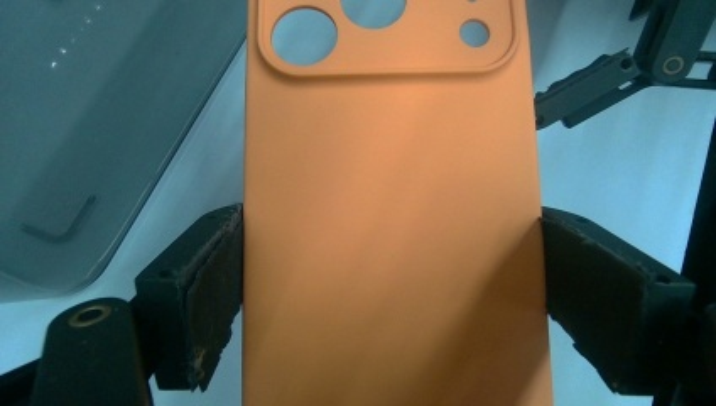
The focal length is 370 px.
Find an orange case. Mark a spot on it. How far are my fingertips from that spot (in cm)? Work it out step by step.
Where the fingertips would meet: pixel (389, 227), depth ≈ 11.4 cm
Orange case: pixel (395, 318), depth ≈ 8.1 cm
Ahead = object depth − fingertip depth = 8.1 − 11.4 = -3.3 cm
Right of the fingertips ≈ -0.1 cm
Down from the fingertips ≈ 1.8 cm
Straight-line distance = √(ahead² + right² + down²) = √((-3.3)² + (-0.1)² + 1.8²) = 3.8 cm
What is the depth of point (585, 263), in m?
0.072
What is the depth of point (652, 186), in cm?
18.2
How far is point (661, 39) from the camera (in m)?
0.104
